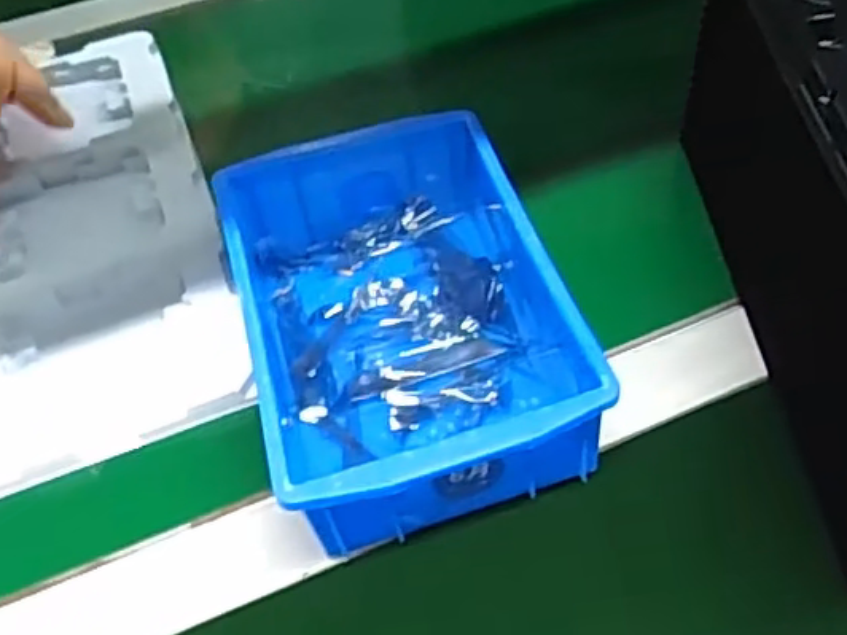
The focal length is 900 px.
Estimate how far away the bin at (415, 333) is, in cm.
40.7
